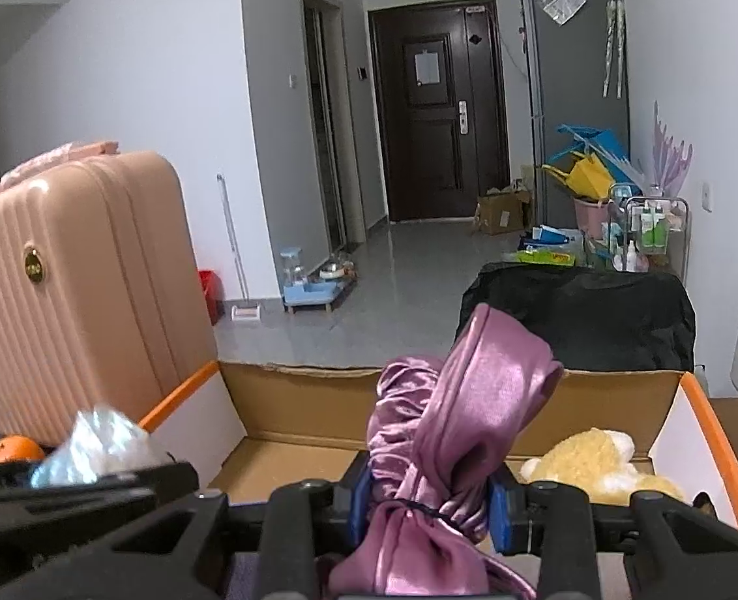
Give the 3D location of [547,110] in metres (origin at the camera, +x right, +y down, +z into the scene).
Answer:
(0.953, -1.071, 2.416)

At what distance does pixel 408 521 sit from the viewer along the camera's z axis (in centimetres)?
9.7

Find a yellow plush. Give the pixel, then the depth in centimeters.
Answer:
(604, 458), 21.2 centimeters

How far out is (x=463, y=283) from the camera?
2.987m

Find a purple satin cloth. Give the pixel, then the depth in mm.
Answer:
[460,419], 104 mm

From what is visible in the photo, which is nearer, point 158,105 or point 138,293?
point 138,293

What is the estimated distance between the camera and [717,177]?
3.887 feet

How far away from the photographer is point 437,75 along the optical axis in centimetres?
412.5

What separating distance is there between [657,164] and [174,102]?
2552mm

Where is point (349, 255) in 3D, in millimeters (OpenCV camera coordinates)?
(-157, -342, 3780)

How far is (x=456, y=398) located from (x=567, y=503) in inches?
1.36

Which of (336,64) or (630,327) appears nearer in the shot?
(630,327)

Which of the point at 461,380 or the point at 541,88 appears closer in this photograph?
the point at 461,380

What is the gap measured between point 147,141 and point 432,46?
2717mm

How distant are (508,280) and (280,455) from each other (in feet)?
2.546

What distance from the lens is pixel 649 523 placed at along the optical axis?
6.8 cm

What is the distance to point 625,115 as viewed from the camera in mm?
2297

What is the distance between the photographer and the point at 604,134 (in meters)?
2.027

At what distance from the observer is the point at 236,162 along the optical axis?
2.562 m
